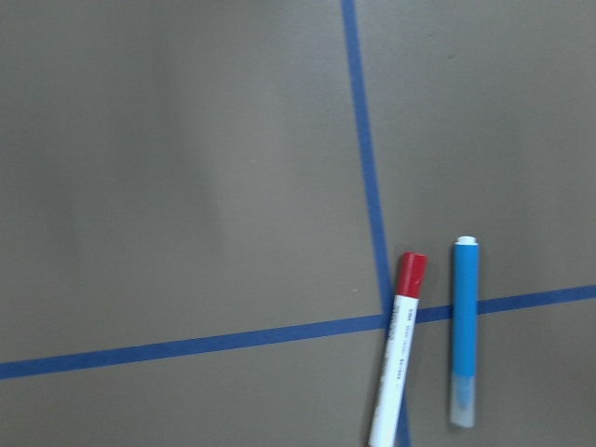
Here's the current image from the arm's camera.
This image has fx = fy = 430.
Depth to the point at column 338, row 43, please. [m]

~0.306 meters

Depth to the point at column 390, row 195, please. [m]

~0.309 meters

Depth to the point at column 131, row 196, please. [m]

~0.281 meters

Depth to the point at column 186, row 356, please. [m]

~0.283 meters

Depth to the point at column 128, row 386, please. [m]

~0.277 meters

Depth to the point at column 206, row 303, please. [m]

~0.286 meters

